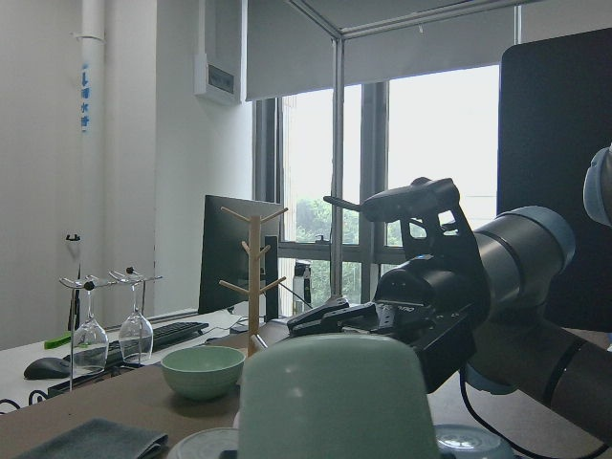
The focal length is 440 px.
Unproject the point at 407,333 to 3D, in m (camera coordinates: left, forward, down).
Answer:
(-0.072, 0.316, 0.072)

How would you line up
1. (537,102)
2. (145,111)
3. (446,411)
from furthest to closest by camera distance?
1. (145,111)
2. (537,102)
3. (446,411)

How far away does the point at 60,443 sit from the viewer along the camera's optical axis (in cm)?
52.7

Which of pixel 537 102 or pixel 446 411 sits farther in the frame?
pixel 537 102

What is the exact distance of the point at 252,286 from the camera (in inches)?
34.33

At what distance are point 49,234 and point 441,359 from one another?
2.968 metres

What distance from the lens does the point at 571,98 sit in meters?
2.096

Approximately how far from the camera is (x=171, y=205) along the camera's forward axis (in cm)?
259.8

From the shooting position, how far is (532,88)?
2.180 metres

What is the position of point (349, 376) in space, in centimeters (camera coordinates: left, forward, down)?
(-1.1, 11.5, 3.7)

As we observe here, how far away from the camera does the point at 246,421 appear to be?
12.1 cm

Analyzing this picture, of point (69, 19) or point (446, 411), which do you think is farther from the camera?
point (69, 19)

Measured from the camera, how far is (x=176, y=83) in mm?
2575

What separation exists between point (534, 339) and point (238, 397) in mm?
460

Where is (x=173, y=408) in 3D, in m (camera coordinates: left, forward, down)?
(0.198, 0.663, 0.264)

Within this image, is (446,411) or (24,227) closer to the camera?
(446,411)

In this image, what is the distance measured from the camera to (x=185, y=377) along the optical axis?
2.174 ft

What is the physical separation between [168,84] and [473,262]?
249.6cm

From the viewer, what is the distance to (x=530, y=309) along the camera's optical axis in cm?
44.3

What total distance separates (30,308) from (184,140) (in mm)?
1359

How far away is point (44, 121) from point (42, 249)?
76.3cm

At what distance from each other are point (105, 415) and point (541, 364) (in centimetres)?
57.1

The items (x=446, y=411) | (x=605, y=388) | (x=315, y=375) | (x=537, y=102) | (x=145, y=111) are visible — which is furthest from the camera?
(x=145, y=111)
